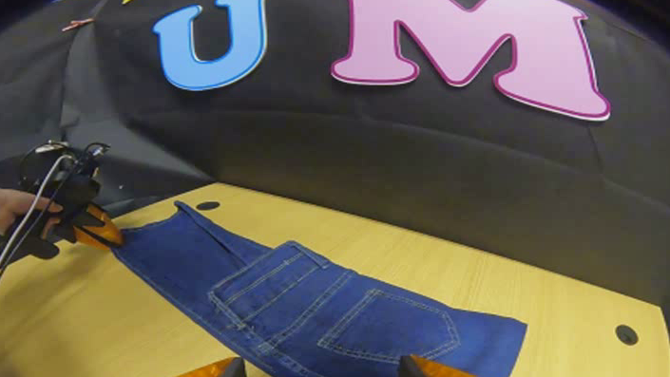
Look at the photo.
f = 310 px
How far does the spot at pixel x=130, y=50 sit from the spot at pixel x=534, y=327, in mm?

976mm

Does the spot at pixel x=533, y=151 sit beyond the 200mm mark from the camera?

yes

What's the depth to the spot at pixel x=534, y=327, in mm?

294mm

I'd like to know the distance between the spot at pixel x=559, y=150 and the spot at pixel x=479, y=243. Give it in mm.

228mm

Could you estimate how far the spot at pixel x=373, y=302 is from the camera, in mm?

295mm

